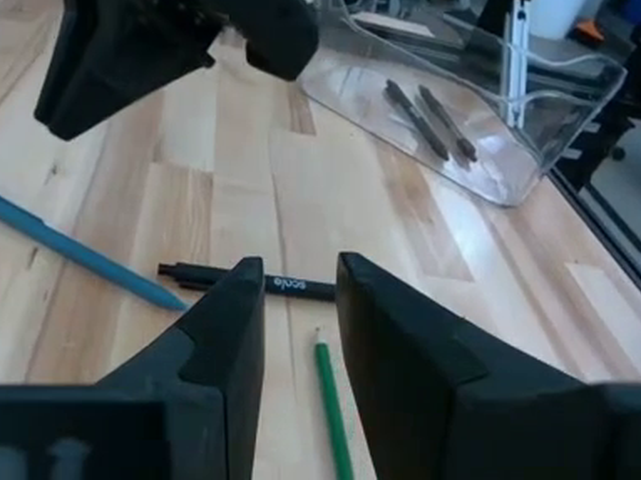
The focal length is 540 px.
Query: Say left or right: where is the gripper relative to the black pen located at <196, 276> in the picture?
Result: right
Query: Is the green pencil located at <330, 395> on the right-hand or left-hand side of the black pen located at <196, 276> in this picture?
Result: right
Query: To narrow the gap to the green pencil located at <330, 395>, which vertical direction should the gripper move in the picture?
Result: down
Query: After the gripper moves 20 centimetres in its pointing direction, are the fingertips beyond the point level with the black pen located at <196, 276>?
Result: yes
